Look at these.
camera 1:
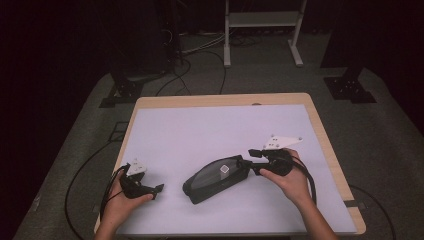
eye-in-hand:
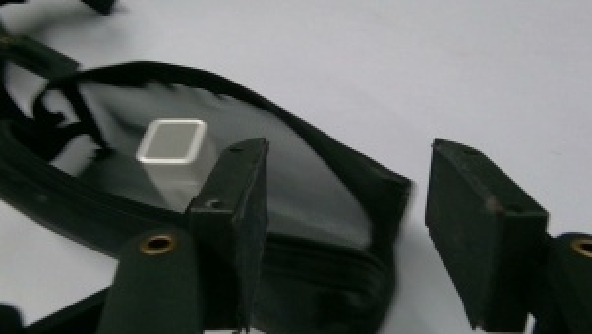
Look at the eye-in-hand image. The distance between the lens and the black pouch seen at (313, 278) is 5 inches.
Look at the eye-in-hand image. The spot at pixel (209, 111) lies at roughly 8 inches from the camera.
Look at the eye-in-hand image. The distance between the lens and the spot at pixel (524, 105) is 10 inches.
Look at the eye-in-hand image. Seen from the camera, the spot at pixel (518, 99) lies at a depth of 10 inches.
